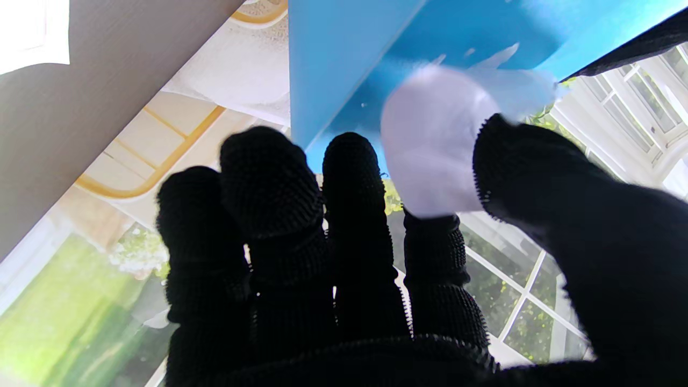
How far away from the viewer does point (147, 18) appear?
0.266 meters

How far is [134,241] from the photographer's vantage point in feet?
1.173

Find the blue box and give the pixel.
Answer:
(344, 48)

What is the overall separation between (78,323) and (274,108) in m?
0.352

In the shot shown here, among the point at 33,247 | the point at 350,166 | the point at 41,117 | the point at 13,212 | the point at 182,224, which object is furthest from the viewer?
the point at 33,247

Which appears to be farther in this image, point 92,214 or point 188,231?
point 92,214

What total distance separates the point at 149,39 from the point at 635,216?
0.379m

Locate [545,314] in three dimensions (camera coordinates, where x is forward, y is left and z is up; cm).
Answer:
(49.2, -32.7, -20.8)

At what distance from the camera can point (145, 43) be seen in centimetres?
29.0

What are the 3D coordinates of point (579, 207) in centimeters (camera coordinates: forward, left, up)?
(5.2, -4.1, -0.3)

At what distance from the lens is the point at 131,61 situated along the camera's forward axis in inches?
11.39

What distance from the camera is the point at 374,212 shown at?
0.373 ft

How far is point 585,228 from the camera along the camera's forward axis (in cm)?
5.0

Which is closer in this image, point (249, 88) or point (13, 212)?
point (13, 212)

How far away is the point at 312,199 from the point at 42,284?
0.446 m

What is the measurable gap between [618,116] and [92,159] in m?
0.863

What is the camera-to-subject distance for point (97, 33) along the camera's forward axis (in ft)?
0.737

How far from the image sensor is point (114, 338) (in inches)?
13.65

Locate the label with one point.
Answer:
(430, 140)
